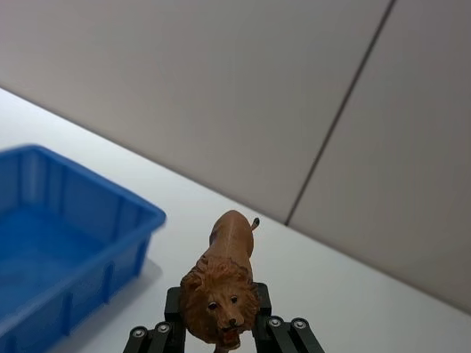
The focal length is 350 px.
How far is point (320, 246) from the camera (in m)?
0.512
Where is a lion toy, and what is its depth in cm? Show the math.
Position in the image: (224, 281)
Endpoints: (180, 290), (256, 289)
Size in pixels = √((256 − 180)² + (290 − 289)²) = 76 px
Real size ≈ 3.2 cm
Distance from the camera = focal length × real size ÷ size in pixels = 350 × 3.2 ÷ 76 = 14.7 cm
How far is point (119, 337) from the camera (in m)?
0.287
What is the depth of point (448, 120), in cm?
40.8
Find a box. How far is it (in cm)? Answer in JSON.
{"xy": [58, 261], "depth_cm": 33.7}
